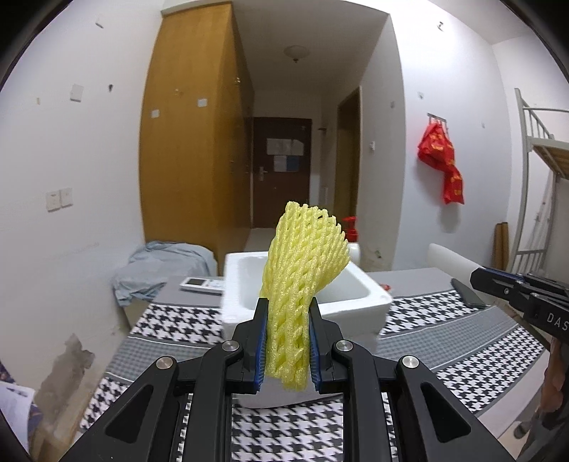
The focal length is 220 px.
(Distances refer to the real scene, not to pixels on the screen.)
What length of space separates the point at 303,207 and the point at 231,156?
193.6cm

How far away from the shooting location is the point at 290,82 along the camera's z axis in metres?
2.828

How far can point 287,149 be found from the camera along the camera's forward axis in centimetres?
361.0

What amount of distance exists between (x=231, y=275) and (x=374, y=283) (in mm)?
175

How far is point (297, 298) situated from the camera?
101 millimetres

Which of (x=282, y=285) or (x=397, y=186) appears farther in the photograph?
(x=397, y=186)

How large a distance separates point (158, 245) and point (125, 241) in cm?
26.4

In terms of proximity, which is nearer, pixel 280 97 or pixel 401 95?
pixel 401 95

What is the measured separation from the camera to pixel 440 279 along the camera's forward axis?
1.908ft

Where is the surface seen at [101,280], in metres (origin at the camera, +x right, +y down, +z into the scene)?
(-1.031, 0.184, 0.885)

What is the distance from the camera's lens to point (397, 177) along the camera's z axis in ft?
4.474

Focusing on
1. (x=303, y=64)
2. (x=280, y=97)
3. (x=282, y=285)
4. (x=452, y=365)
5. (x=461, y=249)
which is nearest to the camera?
(x=282, y=285)

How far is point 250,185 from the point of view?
141.91 inches

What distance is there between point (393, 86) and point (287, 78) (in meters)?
2.168

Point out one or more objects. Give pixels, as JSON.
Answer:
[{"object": "yellow foam net sleeve", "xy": [302, 270]}]

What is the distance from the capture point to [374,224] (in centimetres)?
178.6

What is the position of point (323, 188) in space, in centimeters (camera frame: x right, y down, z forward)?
(62.2, -98.3, 350.8)

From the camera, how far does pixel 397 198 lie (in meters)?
1.389
